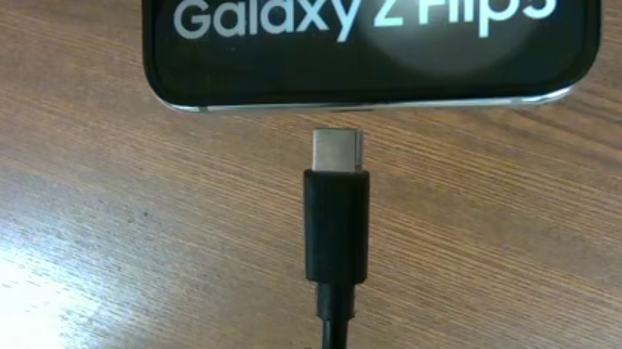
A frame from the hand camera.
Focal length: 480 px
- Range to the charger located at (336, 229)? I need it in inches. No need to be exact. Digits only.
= 3
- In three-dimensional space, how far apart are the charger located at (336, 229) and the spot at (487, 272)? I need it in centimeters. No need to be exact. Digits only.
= 20
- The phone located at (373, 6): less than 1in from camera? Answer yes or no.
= no
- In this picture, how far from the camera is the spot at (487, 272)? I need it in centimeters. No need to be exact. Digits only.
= 25
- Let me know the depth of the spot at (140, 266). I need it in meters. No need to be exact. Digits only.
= 0.30
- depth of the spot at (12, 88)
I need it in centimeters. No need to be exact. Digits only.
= 33
